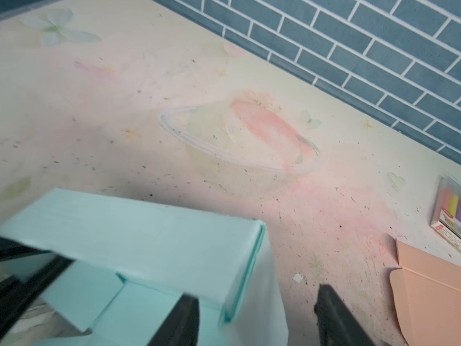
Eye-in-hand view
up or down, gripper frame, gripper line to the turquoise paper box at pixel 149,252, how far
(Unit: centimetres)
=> 0.2 centimeters up in the tool frame.
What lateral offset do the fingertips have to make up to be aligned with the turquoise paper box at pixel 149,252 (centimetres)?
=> About 4.6 centimeters to the left.
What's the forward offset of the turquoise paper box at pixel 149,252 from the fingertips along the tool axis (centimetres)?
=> 2.0 centimeters more.
